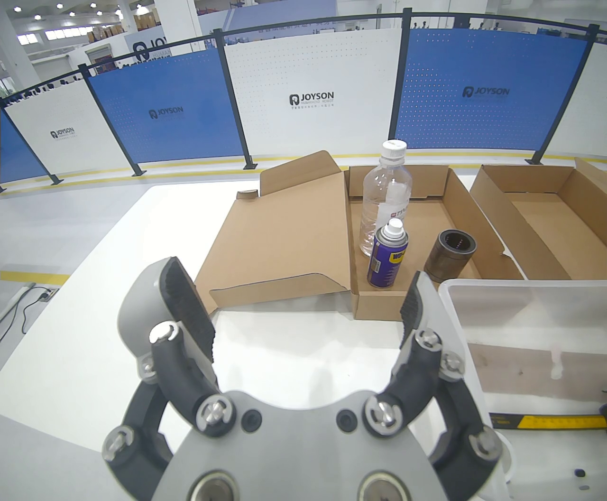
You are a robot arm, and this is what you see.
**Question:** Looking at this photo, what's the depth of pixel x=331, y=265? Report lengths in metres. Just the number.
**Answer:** 0.319

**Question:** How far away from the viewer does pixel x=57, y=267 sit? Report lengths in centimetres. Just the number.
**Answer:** 173.0

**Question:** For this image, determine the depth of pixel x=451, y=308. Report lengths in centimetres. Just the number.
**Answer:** 22.0

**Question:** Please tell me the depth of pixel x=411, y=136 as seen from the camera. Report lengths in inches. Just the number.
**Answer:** 84.9

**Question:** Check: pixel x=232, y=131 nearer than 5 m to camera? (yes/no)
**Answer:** Yes

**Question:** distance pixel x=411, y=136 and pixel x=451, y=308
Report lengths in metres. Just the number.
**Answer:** 2.487

